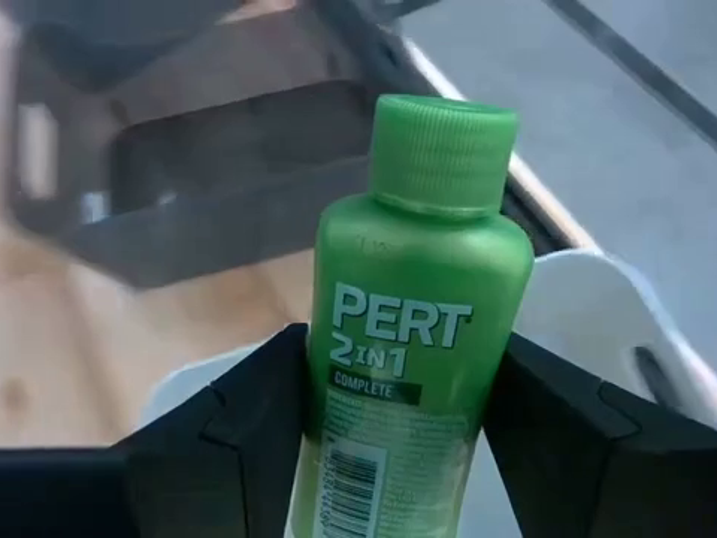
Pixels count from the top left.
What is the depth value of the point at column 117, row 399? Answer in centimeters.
about 25.3 centimetres
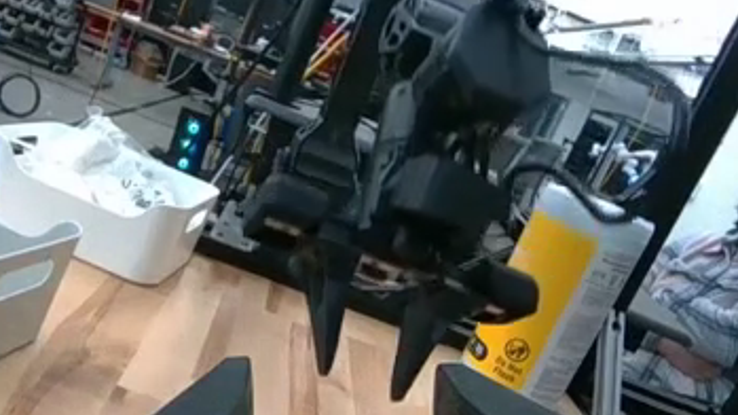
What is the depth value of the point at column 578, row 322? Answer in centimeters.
about 68.9 centimetres
